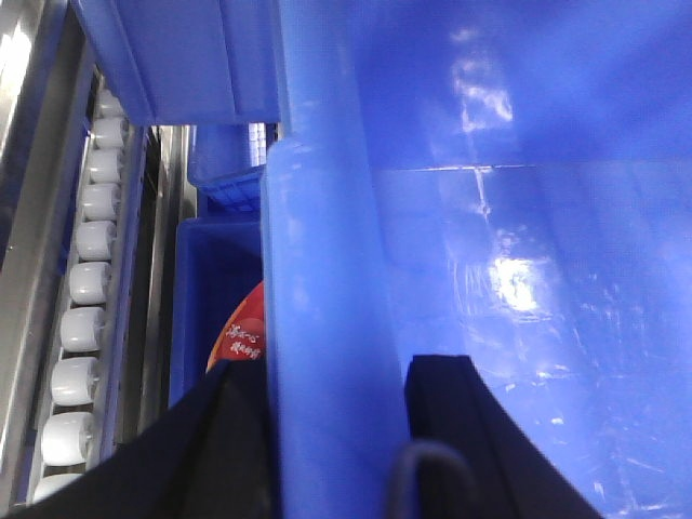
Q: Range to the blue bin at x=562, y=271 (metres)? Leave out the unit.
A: 0.294
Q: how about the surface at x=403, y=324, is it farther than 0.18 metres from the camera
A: yes
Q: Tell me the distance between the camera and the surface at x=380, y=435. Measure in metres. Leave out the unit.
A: 0.093
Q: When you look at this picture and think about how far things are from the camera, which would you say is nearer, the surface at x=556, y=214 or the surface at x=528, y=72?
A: surface at x=528, y=72
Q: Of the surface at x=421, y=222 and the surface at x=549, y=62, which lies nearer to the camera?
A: surface at x=549, y=62
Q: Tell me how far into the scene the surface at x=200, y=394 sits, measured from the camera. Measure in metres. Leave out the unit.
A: 0.095
